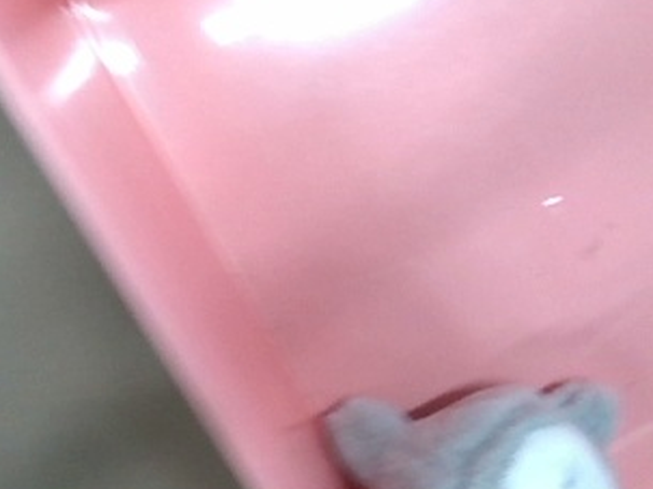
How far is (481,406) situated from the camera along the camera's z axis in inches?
11.55

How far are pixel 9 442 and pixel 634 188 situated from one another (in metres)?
0.25

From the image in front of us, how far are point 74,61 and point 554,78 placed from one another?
0.529 feet

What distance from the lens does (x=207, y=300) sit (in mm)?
256

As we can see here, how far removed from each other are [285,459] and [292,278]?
0.257 ft

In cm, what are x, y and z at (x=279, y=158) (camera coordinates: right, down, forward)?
(-1.7, -3.0, 29.8)

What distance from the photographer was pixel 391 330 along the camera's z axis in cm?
31.4

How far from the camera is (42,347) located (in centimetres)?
30.2

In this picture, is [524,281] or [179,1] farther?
[524,281]

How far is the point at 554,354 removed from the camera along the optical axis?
1.052 feet

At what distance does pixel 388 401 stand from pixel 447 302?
1.74 inches

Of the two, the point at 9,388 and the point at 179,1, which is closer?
the point at 179,1

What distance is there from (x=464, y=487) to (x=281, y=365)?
0.266 feet

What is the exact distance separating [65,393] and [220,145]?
11.0cm

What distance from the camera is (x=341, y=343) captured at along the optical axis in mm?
314

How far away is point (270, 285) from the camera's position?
1.007 feet

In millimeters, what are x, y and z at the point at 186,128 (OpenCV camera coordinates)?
(-49, -40, 293)

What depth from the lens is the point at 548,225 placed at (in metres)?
0.31

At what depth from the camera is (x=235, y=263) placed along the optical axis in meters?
0.30

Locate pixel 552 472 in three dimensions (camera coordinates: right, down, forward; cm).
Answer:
(7.2, 7.4, 27.1)
